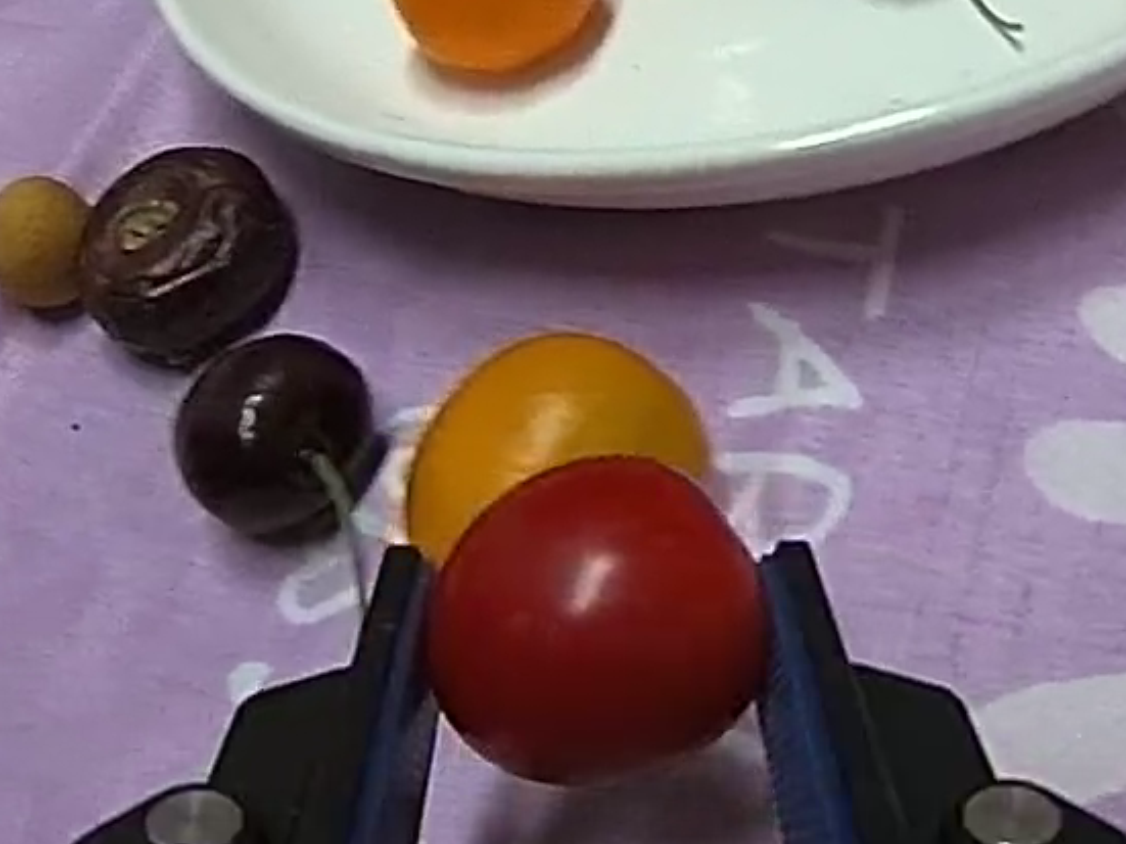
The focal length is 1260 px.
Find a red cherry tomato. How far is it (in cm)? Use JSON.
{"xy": [595, 614], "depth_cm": 10.2}
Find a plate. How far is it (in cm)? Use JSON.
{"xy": [753, 70], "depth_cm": 21.4}
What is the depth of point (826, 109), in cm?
20.3
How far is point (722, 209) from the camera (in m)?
0.200
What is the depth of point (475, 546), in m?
0.108
